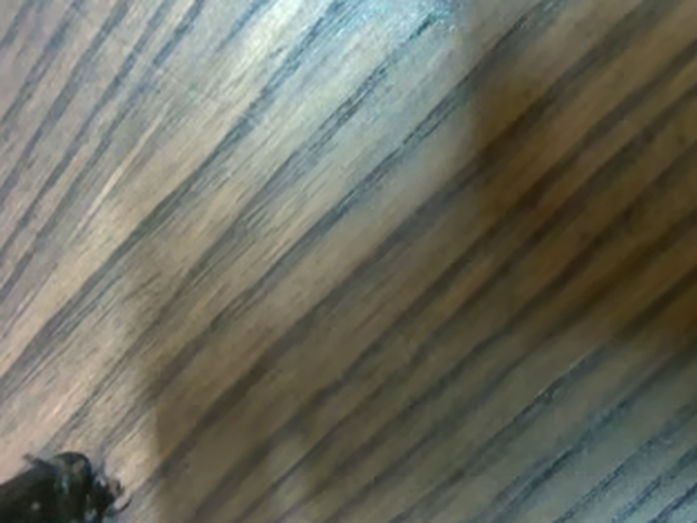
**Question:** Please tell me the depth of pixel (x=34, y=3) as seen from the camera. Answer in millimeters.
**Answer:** 104 millimeters

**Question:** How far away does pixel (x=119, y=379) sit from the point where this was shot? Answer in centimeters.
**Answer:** 12.0 centimeters

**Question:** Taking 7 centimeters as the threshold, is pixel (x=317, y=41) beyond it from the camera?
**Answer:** yes

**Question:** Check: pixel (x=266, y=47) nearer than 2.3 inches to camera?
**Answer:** no

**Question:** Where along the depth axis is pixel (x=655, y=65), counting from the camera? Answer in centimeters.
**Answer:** 8.4 centimeters

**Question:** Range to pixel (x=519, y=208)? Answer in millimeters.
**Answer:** 94 millimeters

